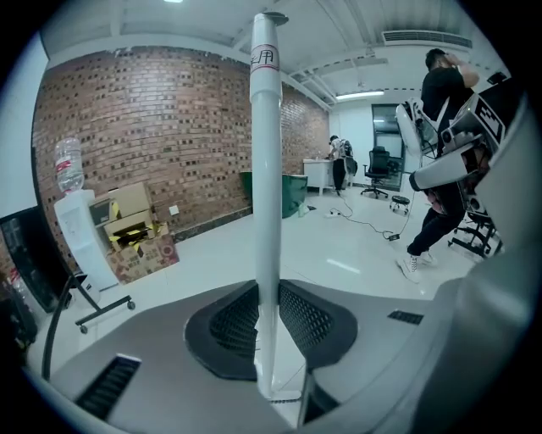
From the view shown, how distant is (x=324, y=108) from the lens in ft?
9.989

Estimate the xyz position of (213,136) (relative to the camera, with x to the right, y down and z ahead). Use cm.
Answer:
(-65.9, -93.7, 134.0)

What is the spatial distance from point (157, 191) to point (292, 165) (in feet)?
7.543

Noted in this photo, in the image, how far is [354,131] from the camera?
3.117m

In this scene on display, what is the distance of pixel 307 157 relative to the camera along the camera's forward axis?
284.9cm

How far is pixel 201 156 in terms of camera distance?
1.312 meters

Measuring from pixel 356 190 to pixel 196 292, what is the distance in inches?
153.80

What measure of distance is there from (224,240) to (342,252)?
1164 mm

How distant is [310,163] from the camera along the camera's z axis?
2666mm

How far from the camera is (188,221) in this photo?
135.8 centimetres

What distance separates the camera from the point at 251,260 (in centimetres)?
102.1

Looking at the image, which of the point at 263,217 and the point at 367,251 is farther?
the point at 367,251

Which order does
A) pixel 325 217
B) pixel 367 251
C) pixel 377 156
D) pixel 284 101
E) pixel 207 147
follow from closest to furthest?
pixel 367 251
pixel 207 147
pixel 325 217
pixel 284 101
pixel 377 156

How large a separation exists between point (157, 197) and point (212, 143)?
867mm

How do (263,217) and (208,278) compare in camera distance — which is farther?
(208,278)

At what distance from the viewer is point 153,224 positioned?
862 millimetres

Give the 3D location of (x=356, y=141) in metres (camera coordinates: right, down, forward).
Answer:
(2.702, -2.240, 3.187)
